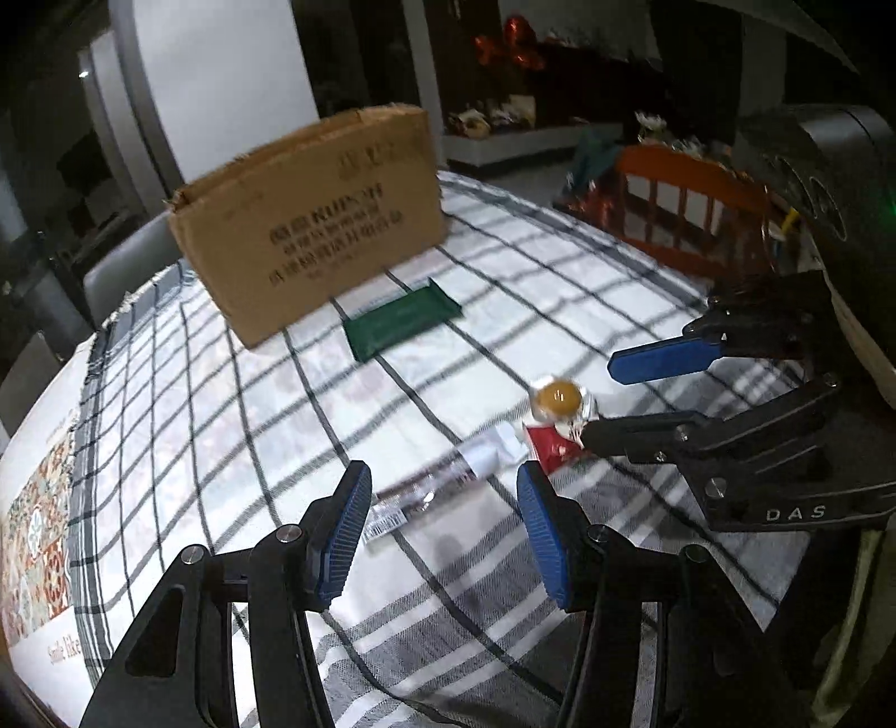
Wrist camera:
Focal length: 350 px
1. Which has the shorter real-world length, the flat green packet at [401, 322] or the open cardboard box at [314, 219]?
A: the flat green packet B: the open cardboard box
A: the flat green packet
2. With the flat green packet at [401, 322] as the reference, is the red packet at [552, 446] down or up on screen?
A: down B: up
A: down
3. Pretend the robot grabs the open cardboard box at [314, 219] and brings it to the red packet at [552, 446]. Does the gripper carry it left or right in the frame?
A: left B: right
B: right
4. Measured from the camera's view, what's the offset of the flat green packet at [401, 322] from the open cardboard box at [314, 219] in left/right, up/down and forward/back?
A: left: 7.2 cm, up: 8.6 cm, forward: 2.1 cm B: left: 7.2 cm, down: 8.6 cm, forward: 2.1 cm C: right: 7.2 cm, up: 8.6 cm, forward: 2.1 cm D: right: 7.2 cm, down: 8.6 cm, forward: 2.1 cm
D: right: 7.2 cm, down: 8.6 cm, forward: 2.1 cm
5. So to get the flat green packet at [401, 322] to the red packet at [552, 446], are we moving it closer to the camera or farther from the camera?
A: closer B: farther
A: closer
